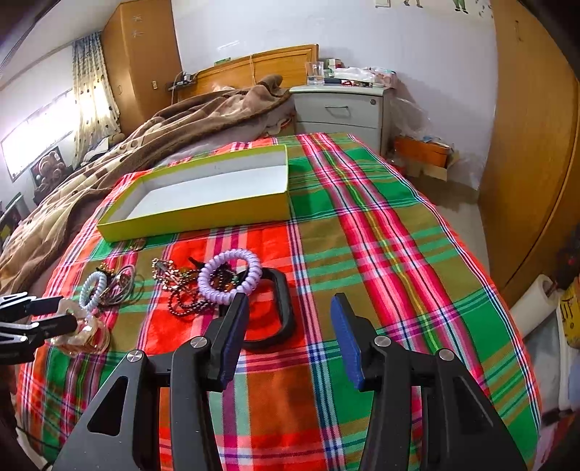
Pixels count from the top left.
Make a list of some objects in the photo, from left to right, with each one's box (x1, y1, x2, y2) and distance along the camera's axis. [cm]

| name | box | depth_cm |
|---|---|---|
| yellow-green box | [97, 145, 290, 242] | 29.8 |
| purple spiral hair tie | [197, 249, 262, 305] | 15.7 |
| black rubber band | [220, 267, 296, 351] | 15.0 |
| gray nightstand | [290, 85, 394, 155] | 74.5 |
| drinking glass | [305, 61, 324, 85] | 77.9 |
| orange box | [394, 136, 451, 167] | 87.1 |

